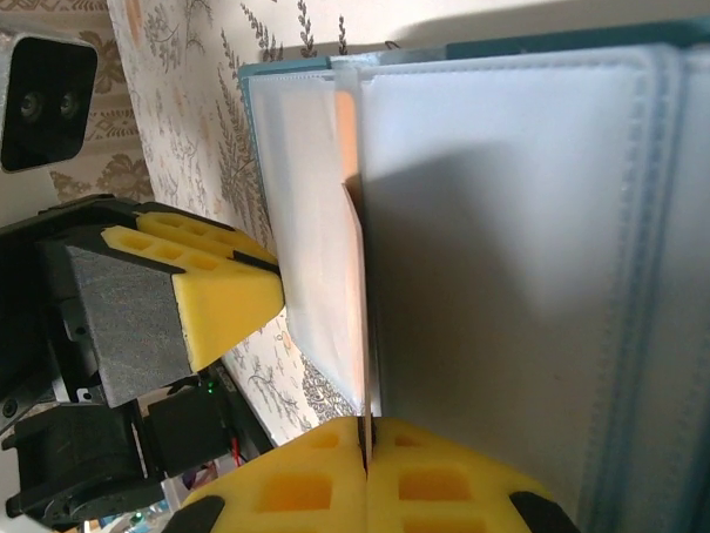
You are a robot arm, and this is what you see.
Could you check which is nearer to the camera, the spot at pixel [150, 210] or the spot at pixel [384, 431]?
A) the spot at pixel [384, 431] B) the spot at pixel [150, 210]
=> A)
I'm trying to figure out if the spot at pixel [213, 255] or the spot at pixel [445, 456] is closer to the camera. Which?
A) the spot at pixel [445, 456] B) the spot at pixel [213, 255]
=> A)
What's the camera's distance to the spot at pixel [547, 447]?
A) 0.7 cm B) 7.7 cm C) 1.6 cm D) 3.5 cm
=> B)
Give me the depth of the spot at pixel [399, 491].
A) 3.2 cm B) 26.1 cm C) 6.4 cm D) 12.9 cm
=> C)
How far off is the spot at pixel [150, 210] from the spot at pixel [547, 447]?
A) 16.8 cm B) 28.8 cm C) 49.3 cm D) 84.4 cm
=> A)
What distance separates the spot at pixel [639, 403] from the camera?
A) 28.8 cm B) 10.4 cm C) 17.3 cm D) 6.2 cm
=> D)
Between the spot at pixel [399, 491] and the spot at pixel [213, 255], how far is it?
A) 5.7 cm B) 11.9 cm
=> B)
